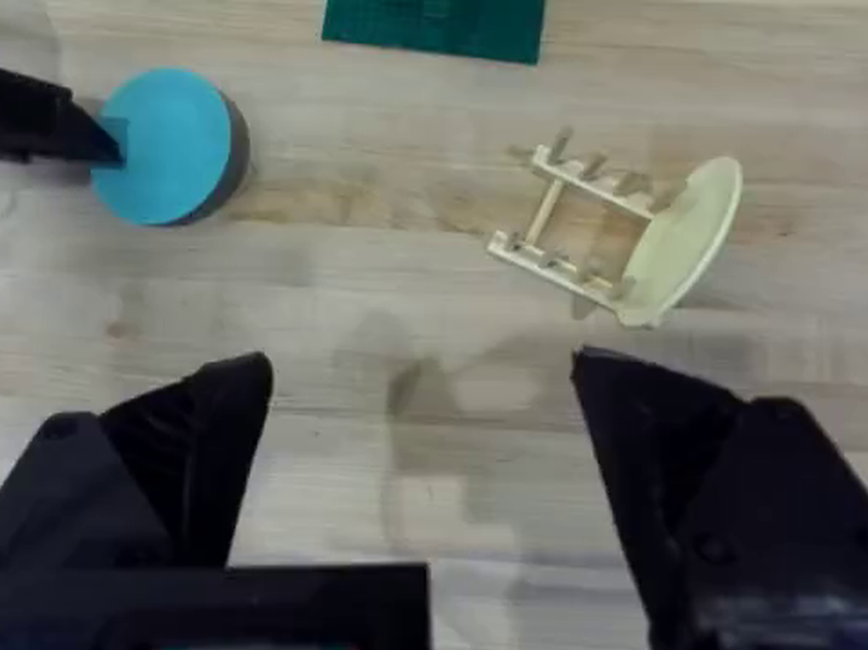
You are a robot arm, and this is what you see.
What's the range from the camera to the rack? Measure in cm. Round it.
47 cm
How wide do my fingers need to spread to hold the teal plate? Measure in cm. Round it.
8 cm
